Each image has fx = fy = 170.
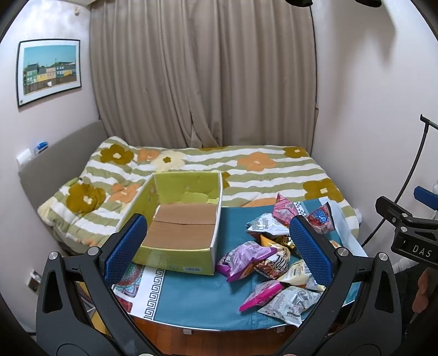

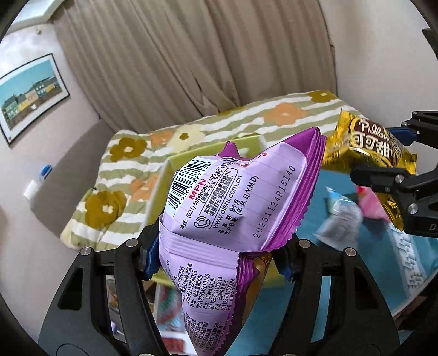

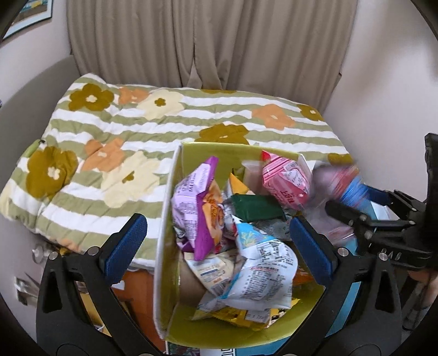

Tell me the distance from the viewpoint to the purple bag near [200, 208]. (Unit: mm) 194 millimeters
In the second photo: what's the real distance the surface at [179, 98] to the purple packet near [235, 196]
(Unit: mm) 1397 millimeters
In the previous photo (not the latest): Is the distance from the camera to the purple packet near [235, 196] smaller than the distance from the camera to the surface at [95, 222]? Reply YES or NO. YES
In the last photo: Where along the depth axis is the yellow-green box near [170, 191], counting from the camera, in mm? 230 millimeters
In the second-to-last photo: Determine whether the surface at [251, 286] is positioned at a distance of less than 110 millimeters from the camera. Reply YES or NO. YES
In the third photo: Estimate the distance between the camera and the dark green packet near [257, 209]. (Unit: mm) 229 millimeters
